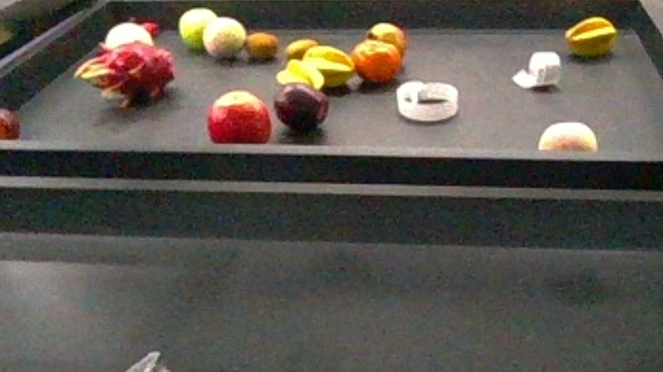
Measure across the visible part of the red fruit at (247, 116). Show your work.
Actual size ~ 8.8 cm
Edge pixels: (207, 116), (269, 116)
Size in the image = 269 - 207 = 62 px
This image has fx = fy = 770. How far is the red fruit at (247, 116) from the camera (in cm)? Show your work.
Distance = focal length * actual size / size in the image = 770 * 8.8 / 62 = 109.3 cm
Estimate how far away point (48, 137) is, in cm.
117.8
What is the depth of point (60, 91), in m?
1.336
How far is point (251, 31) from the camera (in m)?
1.620
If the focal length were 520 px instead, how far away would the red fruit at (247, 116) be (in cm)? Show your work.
Distance = focal length * actual size / size in the image = 520 * 8.8 / 62 = 73.8 cm
